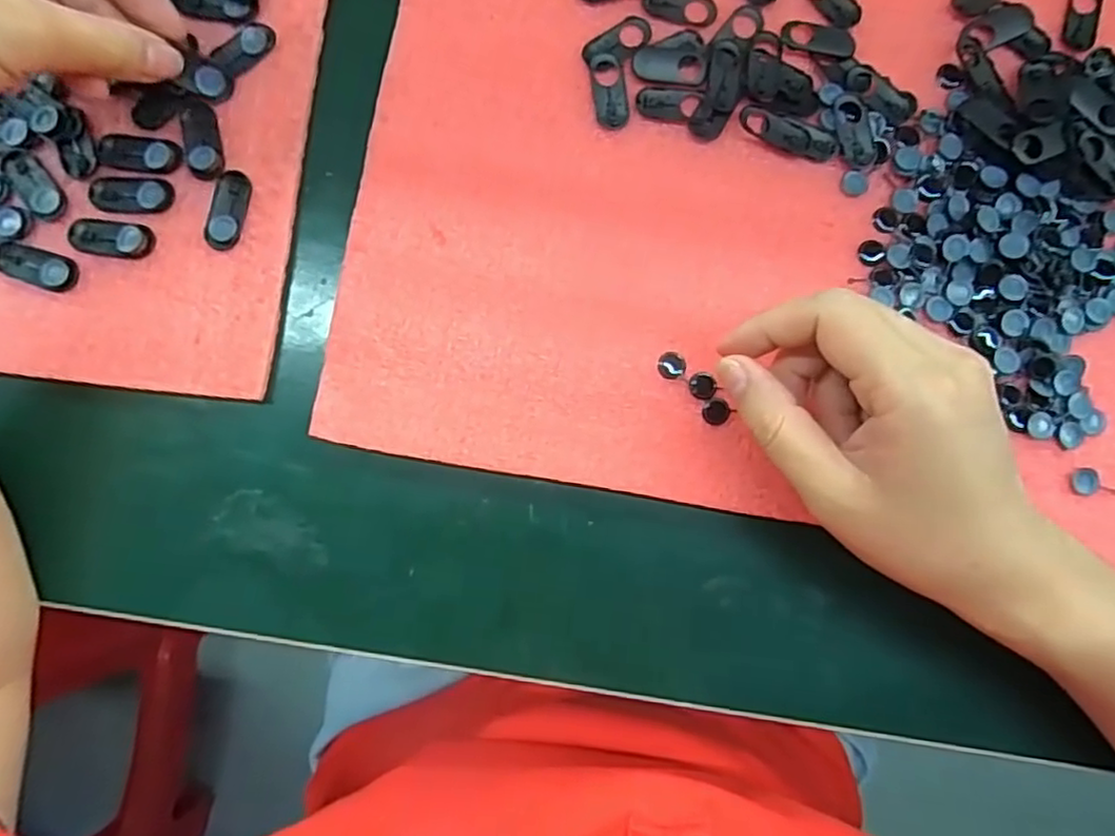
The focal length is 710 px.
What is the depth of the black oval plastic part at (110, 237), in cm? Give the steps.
Opposite edges: (67, 233), (154, 244)
Actual size ≈ 3.4 cm
Size in pixels = √((154 − 67)² + (244 − 233)²) = 88 px
Depth = focal length × actual size / size in pixels = 710 × 3.4 / 88 = 27.4 cm
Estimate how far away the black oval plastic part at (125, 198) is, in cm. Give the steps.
Opposite edges: (87, 194), (174, 197)
Actual size ≈ 3.4 cm
Size in pixels = √((174 − 87)² + (197 − 194)²) = 87 px
Depth = focal length × actual size / size in pixels = 710 × 3.4 / 87 = 27.7 cm
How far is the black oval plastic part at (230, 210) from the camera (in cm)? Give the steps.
Opposite edges: (238, 170), (218, 250)
Actual size ≈ 3.3 cm
Size in pixels = √((238 − 218)² + (250 − 170)²) = 82 px
Depth = focal length × actual size / size in pixels = 710 × 3.3 / 82 = 28.6 cm
